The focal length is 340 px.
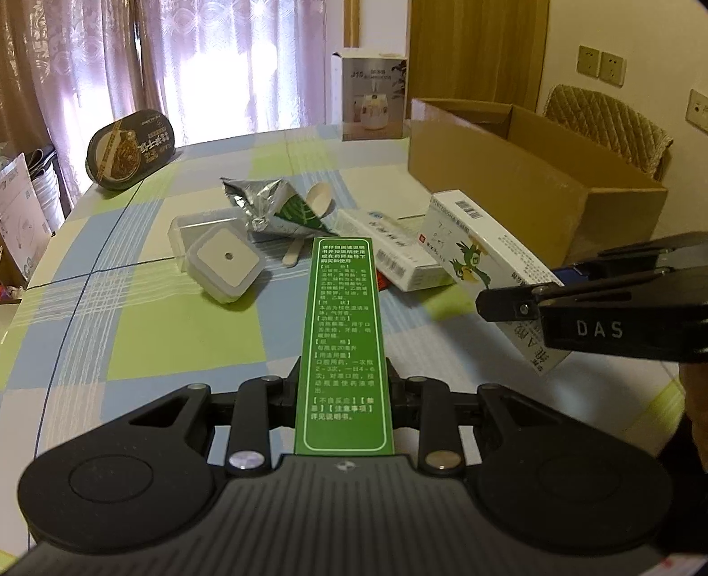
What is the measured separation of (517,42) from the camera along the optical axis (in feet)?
2.306

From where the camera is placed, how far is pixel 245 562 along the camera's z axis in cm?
3.5

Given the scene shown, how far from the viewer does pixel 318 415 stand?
0.098 metres

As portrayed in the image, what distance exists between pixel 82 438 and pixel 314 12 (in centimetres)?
163.2

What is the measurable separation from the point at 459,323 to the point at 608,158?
1.112ft

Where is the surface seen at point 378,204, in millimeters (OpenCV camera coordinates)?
(33, -114, 447)

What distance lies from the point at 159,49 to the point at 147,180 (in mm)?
1005

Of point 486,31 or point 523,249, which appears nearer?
point 523,249

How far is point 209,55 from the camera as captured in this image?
1097 millimetres

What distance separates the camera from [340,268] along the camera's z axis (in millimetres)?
148

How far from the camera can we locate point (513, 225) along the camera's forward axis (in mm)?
318

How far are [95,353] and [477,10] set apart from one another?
104.5 centimetres

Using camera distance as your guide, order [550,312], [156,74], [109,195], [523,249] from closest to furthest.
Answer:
[550,312]
[523,249]
[109,195]
[156,74]

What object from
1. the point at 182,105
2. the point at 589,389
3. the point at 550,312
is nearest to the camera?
the point at 550,312

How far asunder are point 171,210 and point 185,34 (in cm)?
121.3

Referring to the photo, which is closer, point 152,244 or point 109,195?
point 152,244

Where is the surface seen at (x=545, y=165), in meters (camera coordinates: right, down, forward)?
(0.171, -0.108, 0.250)

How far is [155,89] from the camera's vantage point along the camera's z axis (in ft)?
3.475

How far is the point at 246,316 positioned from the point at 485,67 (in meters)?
0.911

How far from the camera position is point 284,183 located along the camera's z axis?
0.366 meters

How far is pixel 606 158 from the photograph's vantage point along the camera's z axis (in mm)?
346

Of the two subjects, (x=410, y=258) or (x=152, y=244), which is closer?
(x=410, y=258)

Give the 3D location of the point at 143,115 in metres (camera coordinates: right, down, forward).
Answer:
(-0.404, -0.331, 0.490)
